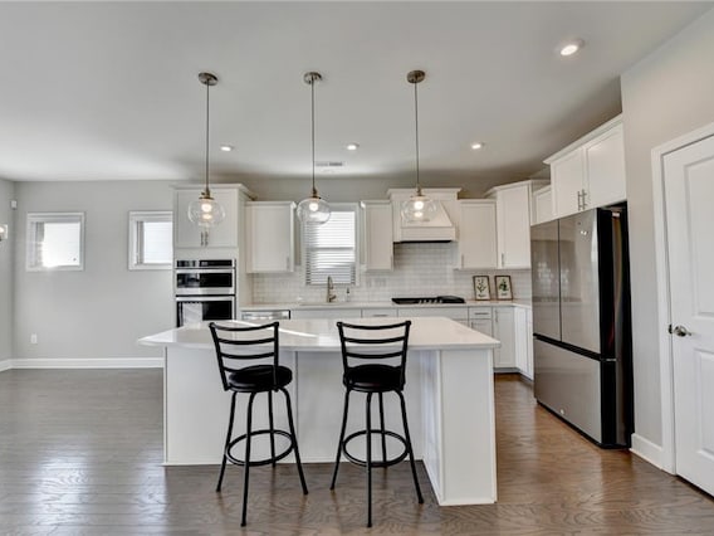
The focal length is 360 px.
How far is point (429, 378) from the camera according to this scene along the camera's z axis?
2284 millimetres

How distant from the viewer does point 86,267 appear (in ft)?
17.1

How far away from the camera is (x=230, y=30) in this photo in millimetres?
2077

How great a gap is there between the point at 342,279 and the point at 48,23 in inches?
149

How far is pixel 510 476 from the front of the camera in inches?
90.8

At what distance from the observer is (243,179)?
5.17 metres

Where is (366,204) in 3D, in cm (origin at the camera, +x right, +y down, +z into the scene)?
(13, -86, 484)

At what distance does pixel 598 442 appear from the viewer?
104 inches

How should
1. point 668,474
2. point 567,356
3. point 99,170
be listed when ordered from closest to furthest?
point 668,474 < point 567,356 < point 99,170

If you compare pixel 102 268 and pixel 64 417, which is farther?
pixel 102 268

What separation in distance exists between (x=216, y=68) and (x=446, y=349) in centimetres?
236

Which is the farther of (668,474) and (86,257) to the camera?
(86,257)

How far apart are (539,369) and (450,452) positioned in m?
1.92

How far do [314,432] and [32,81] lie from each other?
3192mm

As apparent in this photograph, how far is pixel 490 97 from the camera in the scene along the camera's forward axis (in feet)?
9.42

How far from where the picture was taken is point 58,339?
205 inches

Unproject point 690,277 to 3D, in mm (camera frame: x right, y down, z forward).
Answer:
(1969, 55, 2102)

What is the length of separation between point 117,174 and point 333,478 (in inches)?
193

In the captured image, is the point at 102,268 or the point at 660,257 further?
the point at 102,268

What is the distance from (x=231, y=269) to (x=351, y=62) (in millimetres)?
2979

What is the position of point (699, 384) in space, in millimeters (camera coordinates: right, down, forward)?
(1980, 671, 2059)

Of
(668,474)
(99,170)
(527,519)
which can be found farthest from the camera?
(99,170)

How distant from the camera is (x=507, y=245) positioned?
4723mm
